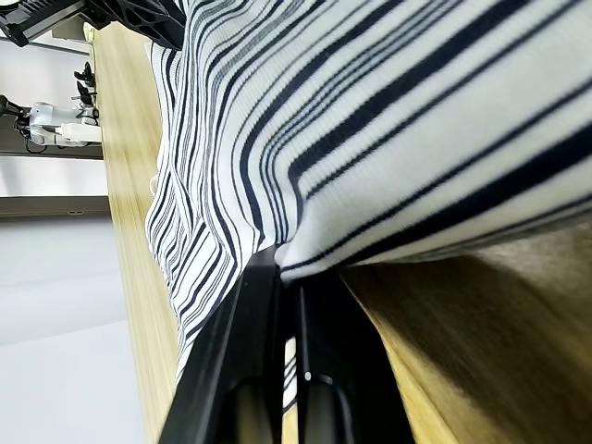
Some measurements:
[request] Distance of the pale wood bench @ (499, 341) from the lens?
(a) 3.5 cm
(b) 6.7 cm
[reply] b
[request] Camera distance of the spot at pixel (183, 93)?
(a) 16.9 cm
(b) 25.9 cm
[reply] a
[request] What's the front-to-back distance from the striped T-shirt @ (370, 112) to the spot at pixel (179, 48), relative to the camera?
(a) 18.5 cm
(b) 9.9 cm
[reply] b
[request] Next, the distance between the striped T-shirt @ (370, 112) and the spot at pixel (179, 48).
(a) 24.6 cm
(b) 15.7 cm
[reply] b
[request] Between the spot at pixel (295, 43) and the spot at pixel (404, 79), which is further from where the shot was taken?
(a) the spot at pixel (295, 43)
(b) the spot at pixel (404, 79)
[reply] a
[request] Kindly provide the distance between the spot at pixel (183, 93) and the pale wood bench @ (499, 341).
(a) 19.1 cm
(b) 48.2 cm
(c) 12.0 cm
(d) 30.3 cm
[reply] a
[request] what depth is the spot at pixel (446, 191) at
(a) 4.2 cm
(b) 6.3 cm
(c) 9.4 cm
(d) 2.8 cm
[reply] b
